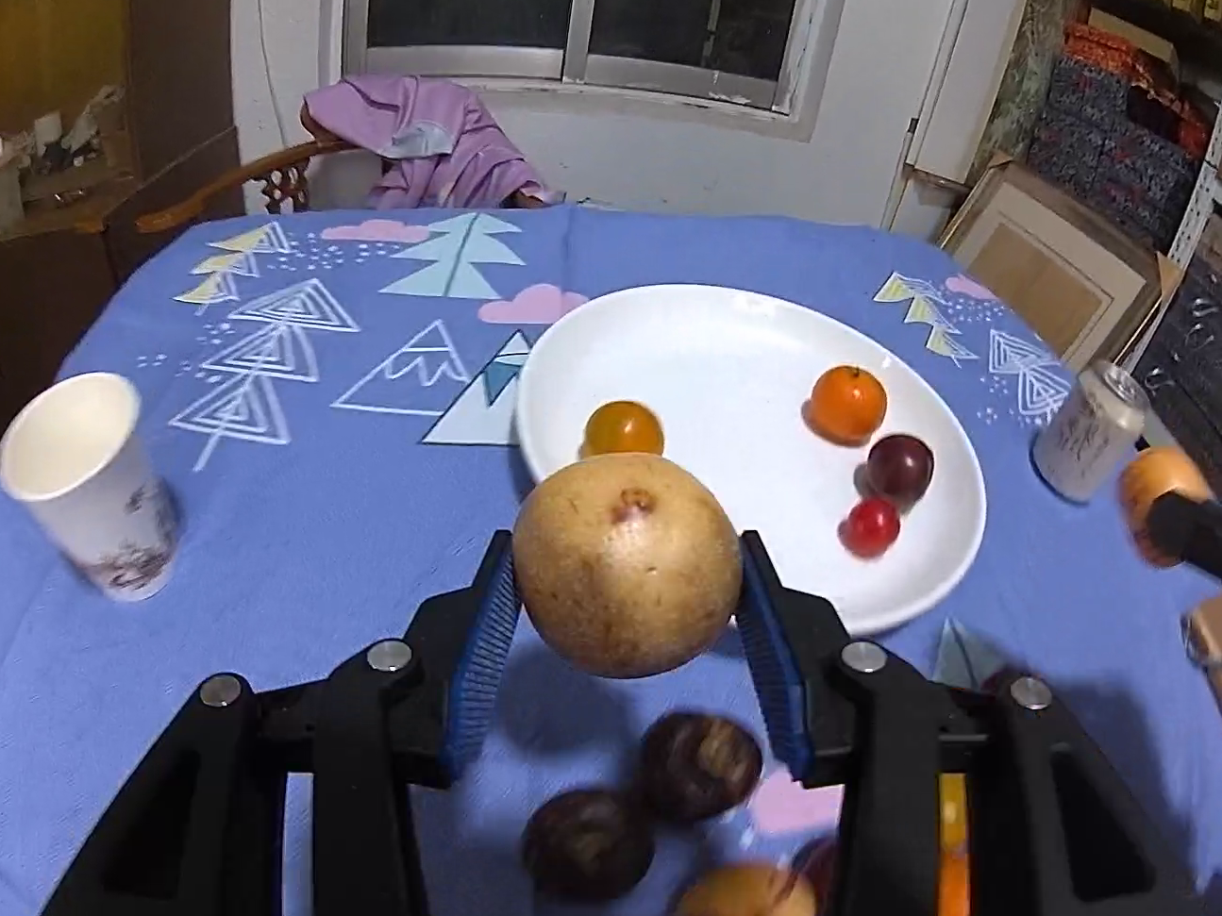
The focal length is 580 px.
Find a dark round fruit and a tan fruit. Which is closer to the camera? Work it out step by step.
Dark round fruit: pixel (588, 844), depth ~ 14.2 cm
Tan fruit: pixel (625, 555), depth ~ 9.6 cm
Depths: 9.6 < 14.2
Closer: tan fruit
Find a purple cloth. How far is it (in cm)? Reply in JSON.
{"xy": [452, 154], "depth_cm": 90.8}
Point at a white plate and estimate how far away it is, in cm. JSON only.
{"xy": [725, 367], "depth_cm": 36.7}
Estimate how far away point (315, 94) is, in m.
0.843
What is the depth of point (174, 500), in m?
0.231
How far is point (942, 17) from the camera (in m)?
1.068
